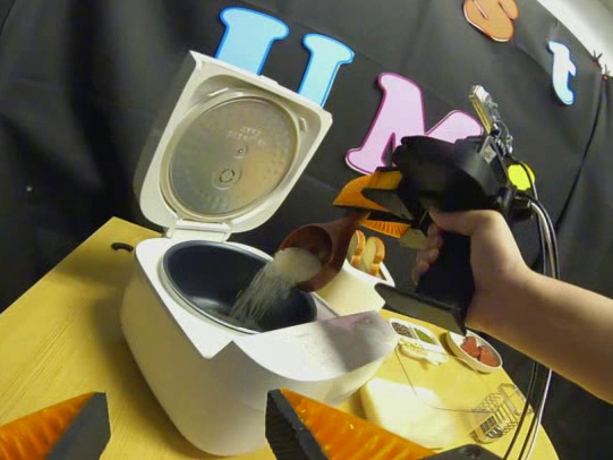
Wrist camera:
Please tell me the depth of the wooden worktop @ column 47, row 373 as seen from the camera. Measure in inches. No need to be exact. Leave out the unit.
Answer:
11
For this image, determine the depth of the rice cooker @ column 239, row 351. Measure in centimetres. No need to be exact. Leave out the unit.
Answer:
25
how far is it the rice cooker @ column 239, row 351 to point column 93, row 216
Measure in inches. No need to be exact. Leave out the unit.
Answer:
28
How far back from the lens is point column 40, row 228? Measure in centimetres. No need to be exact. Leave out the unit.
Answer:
73
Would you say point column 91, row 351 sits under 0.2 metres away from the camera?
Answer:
No.
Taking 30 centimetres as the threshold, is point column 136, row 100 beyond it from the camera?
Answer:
Yes.
